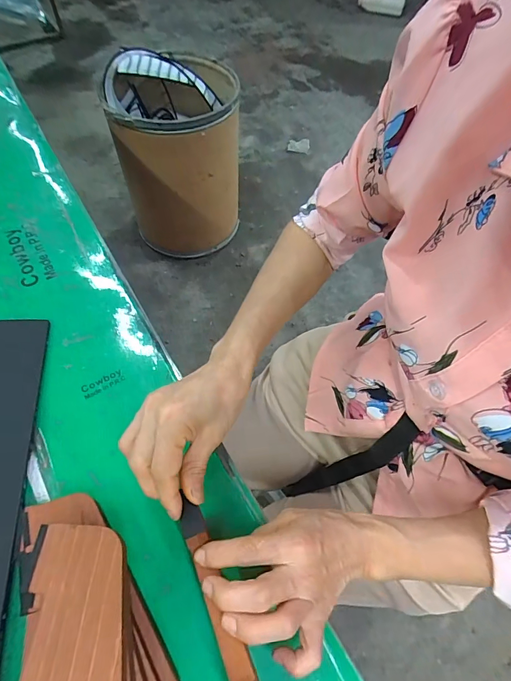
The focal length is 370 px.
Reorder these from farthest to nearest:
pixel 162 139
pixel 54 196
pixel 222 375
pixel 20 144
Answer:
pixel 162 139
pixel 20 144
pixel 54 196
pixel 222 375

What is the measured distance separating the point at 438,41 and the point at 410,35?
0.016 meters

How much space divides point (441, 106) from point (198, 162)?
3.230ft

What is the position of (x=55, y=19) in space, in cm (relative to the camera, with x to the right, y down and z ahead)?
(-111.4, -179.2, 207.5)

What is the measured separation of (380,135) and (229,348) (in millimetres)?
186

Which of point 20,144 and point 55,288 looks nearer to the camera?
point 55,288

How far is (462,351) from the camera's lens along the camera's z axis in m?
0.207

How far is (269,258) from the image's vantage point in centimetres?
36.2

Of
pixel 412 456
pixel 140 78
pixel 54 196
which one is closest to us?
pixel 412 456

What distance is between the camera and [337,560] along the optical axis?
27.7cm

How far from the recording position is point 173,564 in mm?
303

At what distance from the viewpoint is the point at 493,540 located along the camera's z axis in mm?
275

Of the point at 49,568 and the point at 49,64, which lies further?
the point at 49,64

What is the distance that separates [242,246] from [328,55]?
5.479ft

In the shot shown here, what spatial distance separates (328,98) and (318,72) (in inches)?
10.63

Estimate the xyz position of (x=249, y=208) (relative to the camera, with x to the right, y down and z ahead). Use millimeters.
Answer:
(-22, -537, 1514)

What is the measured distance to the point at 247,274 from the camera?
4.425 ft

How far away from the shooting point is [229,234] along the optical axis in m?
1.389

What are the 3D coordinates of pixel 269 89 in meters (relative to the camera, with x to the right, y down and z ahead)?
(0.081, -1.406, 2.081)

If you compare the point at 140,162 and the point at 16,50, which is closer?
the point at 140,162

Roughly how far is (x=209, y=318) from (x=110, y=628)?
3.470ft

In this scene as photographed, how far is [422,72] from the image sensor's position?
0.198 meters

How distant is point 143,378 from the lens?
39.0 centimetres
